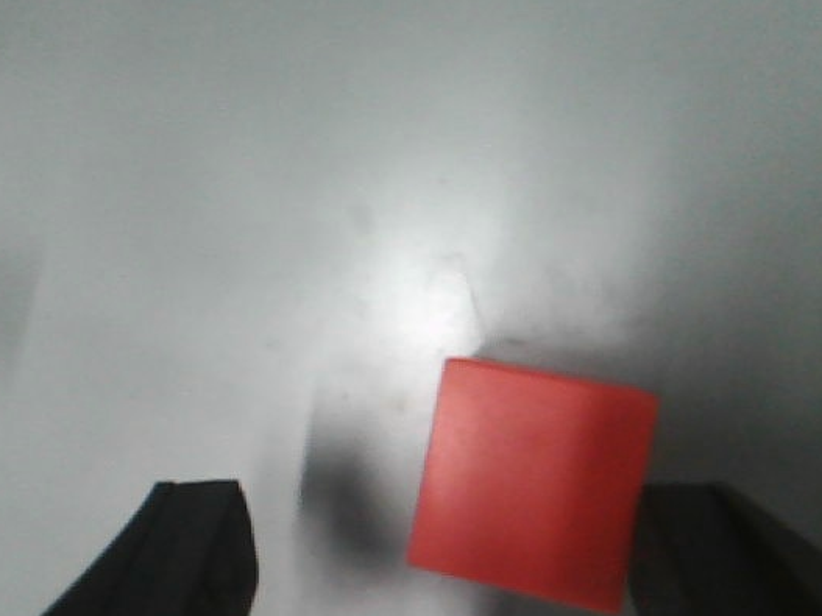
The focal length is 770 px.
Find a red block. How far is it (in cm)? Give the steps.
Pixel: (538, 453)
Edges: (512, 590), (554, 374)
Size in the image = √((554 - 512)² + (590 - 374)²) = 220 px
Real size ≈ 3.5 cm
Distance = focal length × real size / size in the image = 770 × 3.5 / 220 = 12.2 cm
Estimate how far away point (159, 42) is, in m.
0.198
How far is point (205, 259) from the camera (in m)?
0.193
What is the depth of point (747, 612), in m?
0.086
